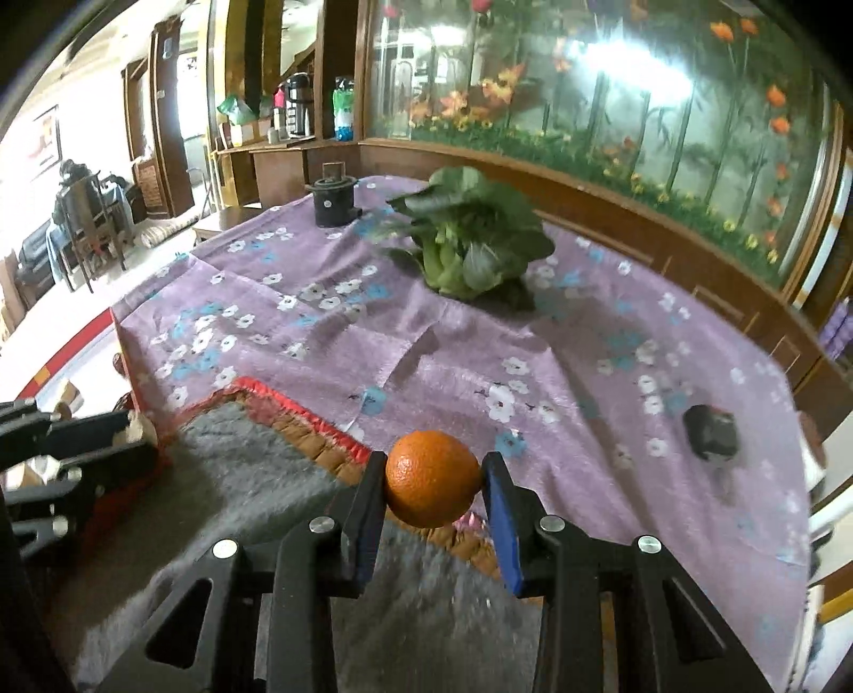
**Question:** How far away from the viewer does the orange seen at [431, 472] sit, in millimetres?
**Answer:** Looks like 99 mm.

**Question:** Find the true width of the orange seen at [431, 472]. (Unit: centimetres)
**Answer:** 3.1 cm wide.

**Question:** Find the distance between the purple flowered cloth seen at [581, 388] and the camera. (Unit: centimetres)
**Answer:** Maybe 24.0 cm.

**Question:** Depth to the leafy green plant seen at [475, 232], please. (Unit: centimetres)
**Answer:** I'd say 24.6 cm.

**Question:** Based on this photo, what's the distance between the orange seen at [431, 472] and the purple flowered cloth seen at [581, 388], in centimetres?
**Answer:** Around 18.6 cm.

